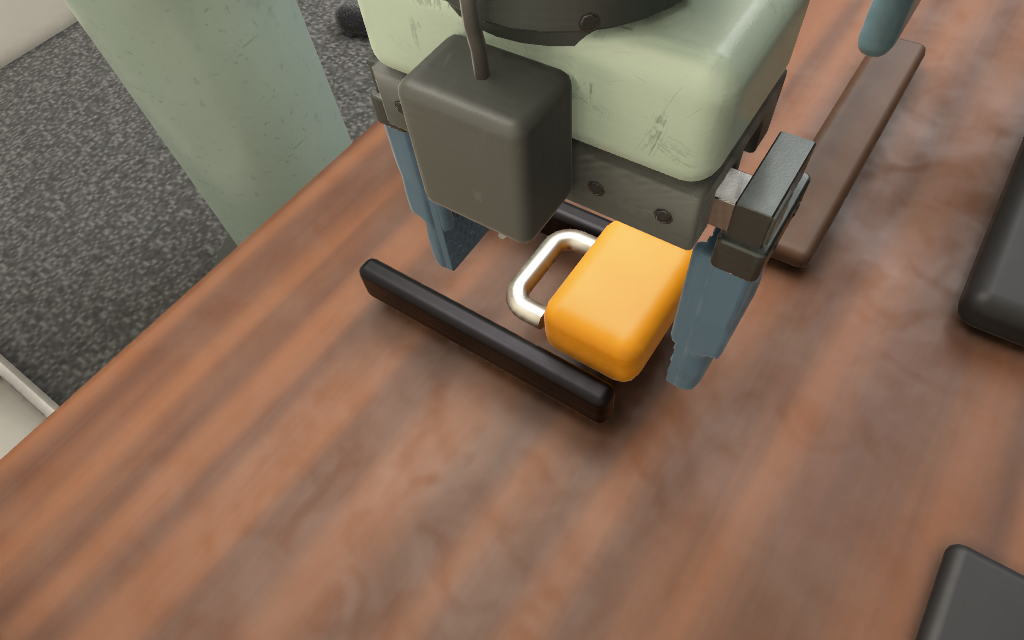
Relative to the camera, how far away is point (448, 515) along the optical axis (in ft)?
1.005

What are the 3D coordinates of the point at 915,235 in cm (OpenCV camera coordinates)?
(23.6, -4.9, 37.0)

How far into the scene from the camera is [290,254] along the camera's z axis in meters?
0.410

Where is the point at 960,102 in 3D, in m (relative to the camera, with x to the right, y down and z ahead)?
(0.303, -0.147, 0.427)

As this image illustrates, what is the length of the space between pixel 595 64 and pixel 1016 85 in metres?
0.462

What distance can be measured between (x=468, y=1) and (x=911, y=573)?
0.292 m

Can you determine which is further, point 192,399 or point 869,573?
point 192,399

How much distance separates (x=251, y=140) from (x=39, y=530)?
0.706m

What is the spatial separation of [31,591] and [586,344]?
11.51 inches

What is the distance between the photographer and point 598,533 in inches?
11.60

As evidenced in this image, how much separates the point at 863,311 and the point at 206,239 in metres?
1.414

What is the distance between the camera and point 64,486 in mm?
335

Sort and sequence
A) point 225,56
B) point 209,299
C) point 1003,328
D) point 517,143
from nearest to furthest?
point 517,143, point 1003,328, point 209,299, point 225,56

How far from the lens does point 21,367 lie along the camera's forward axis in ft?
4.218

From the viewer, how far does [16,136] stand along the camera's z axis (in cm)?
172.1

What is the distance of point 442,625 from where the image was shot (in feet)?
0.917

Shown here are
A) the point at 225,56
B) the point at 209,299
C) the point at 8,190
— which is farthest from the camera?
the point at 8,190

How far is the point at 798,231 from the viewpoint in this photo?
0.355m

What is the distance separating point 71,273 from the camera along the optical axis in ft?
4.650

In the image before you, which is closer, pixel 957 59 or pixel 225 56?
pixel 957 59

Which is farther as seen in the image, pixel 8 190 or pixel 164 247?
pixel 8 190

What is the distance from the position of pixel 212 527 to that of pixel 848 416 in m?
0.321

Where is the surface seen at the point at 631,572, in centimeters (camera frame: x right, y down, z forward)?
(5.4, 11.3, 28.4)
